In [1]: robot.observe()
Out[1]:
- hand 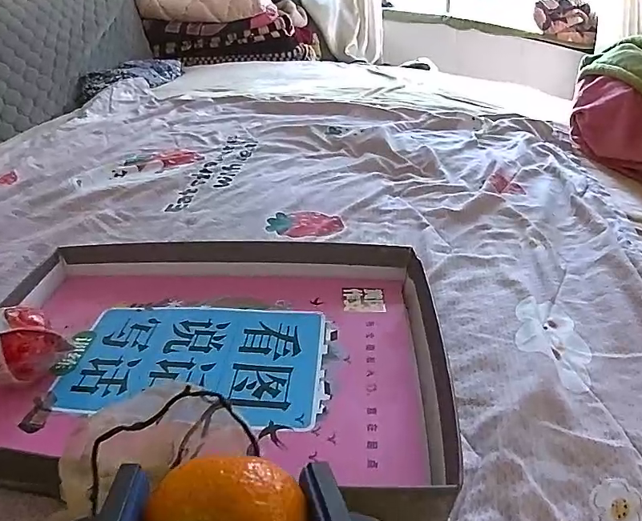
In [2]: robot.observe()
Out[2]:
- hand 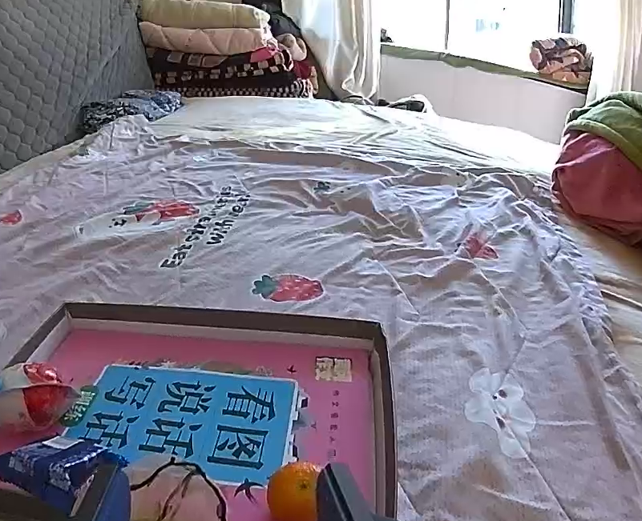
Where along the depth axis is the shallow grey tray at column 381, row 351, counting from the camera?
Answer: 40.7cm
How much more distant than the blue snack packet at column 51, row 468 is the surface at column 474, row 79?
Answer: 247.6cm
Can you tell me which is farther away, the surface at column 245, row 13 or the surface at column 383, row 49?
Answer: The surface at column 383, row 49
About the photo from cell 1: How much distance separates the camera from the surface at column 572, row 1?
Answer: 234.9cm
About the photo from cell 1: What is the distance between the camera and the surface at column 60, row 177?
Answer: 59.8cm
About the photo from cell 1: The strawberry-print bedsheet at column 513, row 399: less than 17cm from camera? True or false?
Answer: False
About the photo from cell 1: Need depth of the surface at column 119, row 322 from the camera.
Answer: 34.1cm
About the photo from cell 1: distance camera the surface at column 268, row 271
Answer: 39.6cm
